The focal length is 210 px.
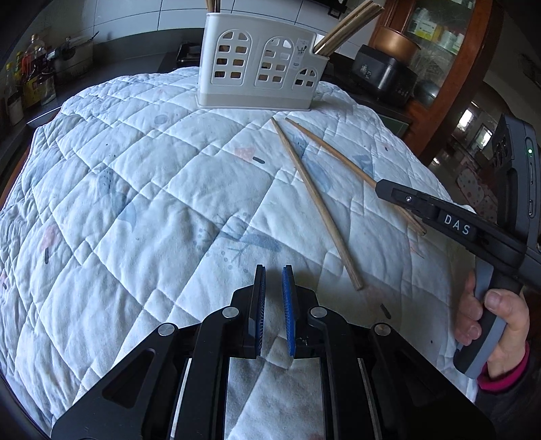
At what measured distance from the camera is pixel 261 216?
165mm

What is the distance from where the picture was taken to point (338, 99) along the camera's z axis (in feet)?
1.451

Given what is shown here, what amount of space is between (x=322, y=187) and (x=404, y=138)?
1.053 m

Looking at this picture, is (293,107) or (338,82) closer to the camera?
(293,107)

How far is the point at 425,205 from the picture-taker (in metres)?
0.123

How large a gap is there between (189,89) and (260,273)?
1.143 feet

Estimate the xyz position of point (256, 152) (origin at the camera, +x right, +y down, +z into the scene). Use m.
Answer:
(-0.018, -0.071, 0.216)

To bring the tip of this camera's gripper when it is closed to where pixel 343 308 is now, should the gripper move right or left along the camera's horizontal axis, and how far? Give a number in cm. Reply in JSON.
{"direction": "right", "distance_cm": 5.0}

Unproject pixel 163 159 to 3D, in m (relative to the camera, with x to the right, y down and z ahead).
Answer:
(-0.106, -0.058, 0.178)

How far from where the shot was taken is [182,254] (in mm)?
129

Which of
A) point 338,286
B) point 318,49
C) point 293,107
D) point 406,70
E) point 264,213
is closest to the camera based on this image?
point 338,286

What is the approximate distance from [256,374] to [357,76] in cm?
114.0

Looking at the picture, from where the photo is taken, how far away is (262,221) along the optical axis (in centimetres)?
16.3

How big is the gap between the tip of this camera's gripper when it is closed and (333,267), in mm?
51

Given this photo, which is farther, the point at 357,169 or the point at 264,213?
the point at 357,169

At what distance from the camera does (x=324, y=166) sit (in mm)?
232

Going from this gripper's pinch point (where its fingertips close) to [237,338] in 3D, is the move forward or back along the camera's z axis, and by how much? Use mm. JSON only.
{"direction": "back", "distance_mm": 61}

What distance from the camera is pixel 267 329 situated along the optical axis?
0.371 ft

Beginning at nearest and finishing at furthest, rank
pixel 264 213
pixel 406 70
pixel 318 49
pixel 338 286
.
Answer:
pixel 338 286
pixel 264 213
pixel 318 49
pixel 406 70

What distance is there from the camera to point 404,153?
0.347 metres

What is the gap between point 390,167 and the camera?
282 mm

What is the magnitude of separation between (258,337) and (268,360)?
0.161 ft

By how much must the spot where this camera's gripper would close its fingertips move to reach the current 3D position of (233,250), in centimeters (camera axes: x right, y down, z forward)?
(-2.7, -1.3, 1.0)

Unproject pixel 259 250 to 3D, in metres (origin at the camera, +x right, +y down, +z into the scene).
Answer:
(-0.009, 0.022, 0.145)

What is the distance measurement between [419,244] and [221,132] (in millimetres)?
263

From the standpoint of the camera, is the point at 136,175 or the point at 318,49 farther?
the point at 318,49

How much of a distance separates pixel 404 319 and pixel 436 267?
3.72 inches
